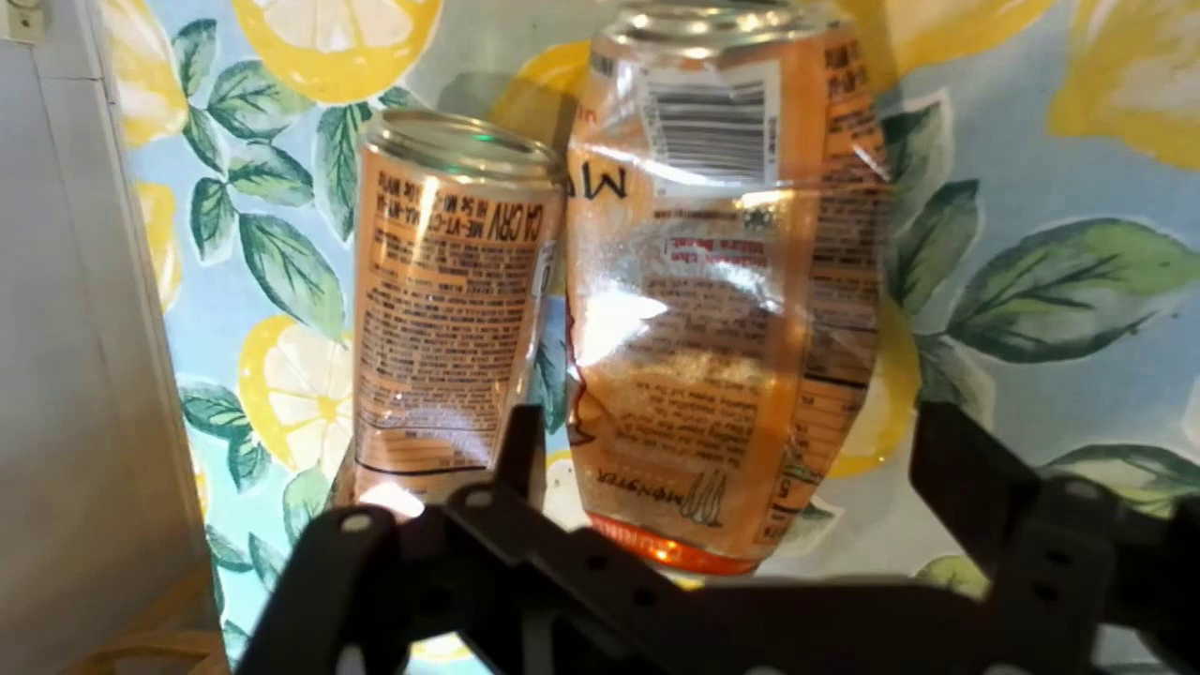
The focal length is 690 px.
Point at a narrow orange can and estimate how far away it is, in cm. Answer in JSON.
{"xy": [441, 338], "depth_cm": 18.0}
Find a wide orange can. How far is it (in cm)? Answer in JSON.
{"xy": [722, 309], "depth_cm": 16.7}
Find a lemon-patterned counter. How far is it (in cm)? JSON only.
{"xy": [1059, 178], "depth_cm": 17.0}
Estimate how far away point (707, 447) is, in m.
0.183
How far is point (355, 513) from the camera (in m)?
0.107
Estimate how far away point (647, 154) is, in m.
0.155
